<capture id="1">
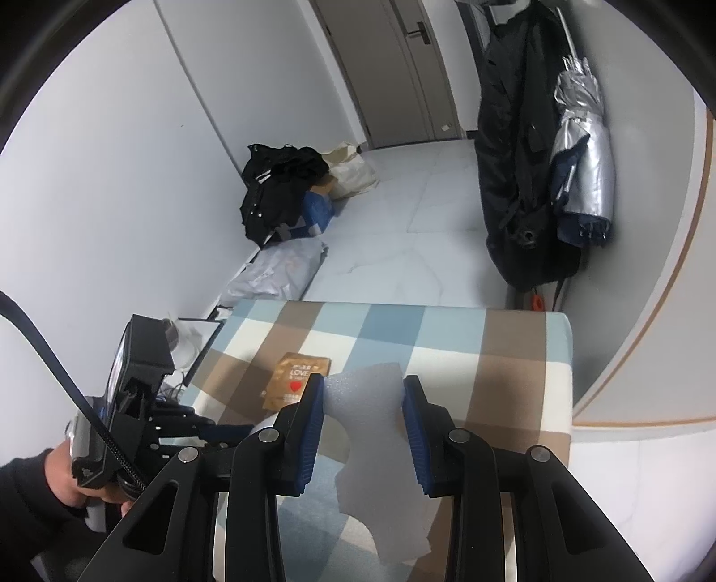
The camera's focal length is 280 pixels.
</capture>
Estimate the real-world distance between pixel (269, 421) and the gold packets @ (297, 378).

5.3cm

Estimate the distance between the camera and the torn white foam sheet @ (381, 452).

9.5cm

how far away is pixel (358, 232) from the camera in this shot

125.4cm

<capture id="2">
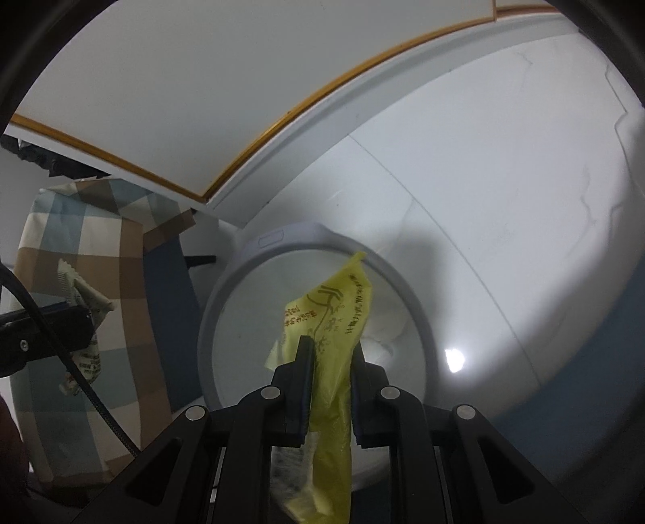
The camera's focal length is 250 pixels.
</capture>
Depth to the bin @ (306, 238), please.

17.7cm

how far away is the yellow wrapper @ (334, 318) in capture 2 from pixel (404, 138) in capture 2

42.2cm

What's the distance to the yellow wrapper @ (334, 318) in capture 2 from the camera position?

11.5cm

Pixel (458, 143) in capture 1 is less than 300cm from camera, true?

Yep

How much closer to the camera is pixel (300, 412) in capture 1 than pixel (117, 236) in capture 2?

15.9cm

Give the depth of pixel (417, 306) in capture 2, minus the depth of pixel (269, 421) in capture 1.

-10.4cm

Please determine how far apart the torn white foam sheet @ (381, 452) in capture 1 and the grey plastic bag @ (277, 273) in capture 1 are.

98.9cm

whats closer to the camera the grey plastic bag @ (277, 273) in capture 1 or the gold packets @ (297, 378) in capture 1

The gold packets

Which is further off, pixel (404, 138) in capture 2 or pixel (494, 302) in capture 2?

Pixel (404, 138) in capture 2

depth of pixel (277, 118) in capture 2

33.9cm

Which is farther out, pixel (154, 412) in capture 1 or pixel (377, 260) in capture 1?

Pixel (377, 260) in capture 1

